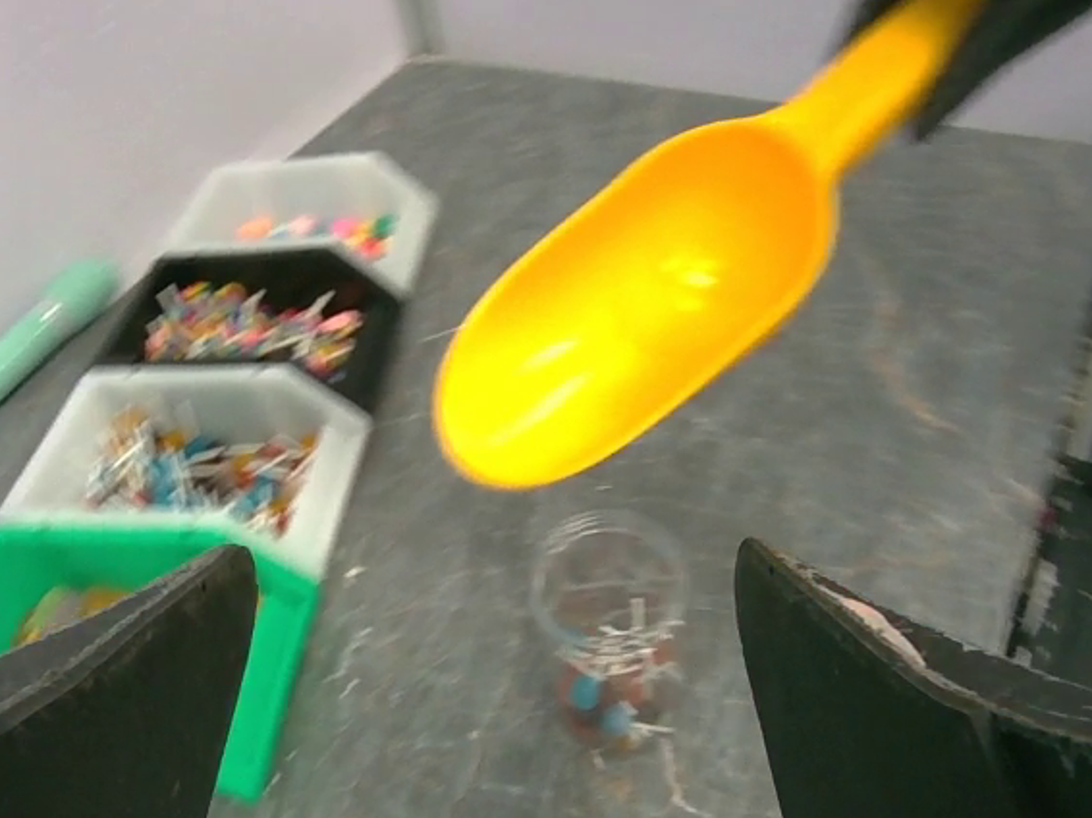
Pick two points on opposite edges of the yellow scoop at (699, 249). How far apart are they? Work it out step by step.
Real span: about 16.9 cm
Edges: (445, 450), (950, 53)
Span in the image = sqrt((950 - 445)^2 + (450 - 53)^2) = 642 px
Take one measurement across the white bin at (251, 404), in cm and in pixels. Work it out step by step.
Real span: about 18.8 cm
Edges: (50, 427), (352, 480)
Span in the image = sqrt((352 - 50)^2 + (480 - 427)^2) = 307 px
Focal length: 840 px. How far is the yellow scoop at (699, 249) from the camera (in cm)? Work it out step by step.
Distance = focal length * real span / span in the image = 840 * 16.9 / 642 = 22.1 cm
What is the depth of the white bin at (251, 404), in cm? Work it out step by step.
Distance = focal length * real span / span in the image = 840 * 18.8 / 307 = 51.4 cm
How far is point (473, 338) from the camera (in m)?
0.223
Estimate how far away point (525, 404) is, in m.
0.224
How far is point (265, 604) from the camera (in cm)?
44.1
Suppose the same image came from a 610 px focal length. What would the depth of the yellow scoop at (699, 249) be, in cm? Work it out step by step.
Distance = focal length * real span / span in the image = 610 * 16.9 / 642 = 16.1 cm
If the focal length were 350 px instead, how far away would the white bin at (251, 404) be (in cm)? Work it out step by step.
Distance = focal length * real span / span in the image = 350 * 18.8 / 307 = 21.4 cm
